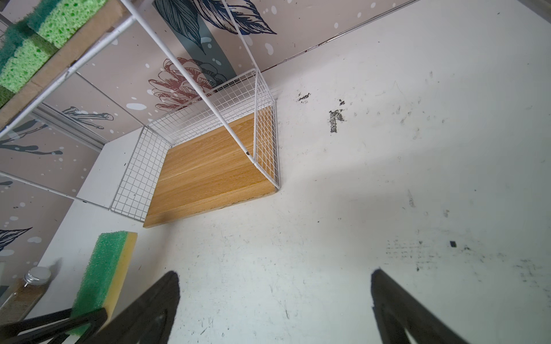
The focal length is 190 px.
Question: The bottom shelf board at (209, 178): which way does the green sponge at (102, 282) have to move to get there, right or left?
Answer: Right.

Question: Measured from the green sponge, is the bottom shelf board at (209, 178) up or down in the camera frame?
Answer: Up.

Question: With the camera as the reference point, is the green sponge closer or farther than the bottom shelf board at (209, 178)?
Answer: Closer.

